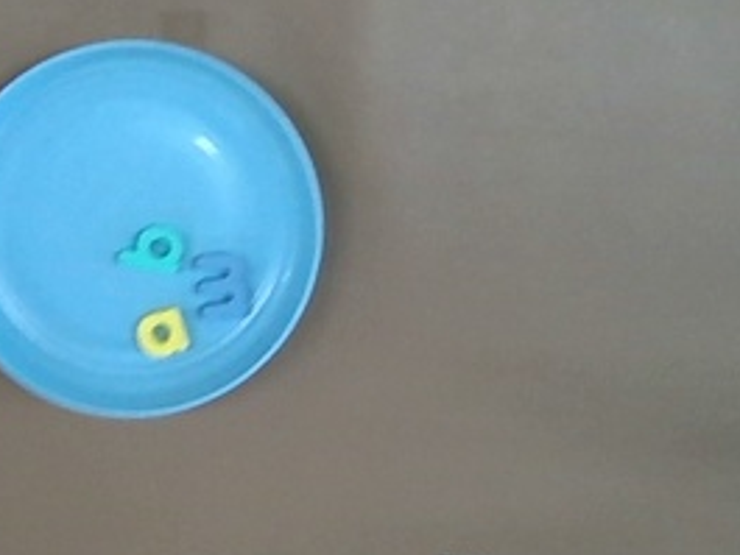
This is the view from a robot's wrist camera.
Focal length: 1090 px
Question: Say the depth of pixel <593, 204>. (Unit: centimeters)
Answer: ~62.2 centimeters

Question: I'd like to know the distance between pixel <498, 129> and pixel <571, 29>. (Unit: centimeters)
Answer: ~6.7 centimeters

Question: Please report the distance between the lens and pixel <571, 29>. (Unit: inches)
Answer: ~23.6 inches

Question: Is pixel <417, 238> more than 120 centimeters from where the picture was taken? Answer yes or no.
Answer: no

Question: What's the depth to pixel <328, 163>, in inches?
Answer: ~23.1 inches

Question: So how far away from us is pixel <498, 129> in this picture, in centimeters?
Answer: ~60.3 centimeters

